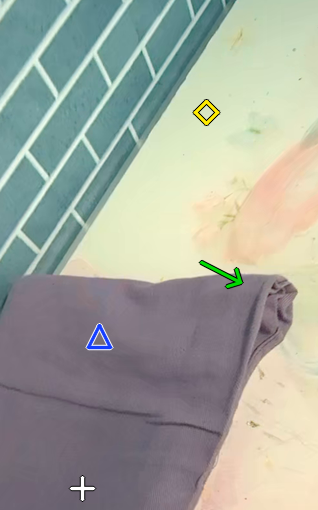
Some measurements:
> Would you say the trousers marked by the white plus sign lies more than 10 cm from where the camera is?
Yes.
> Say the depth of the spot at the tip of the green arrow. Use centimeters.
Roughly 36.6 cm.
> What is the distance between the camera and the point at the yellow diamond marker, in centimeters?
Roughly 55.9 cm.
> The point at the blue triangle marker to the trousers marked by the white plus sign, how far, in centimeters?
Roughly 13.6 cm.
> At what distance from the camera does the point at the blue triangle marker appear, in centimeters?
Roughly 38.9 cm.
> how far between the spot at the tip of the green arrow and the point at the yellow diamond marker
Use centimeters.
Roughly 25.9 cm.
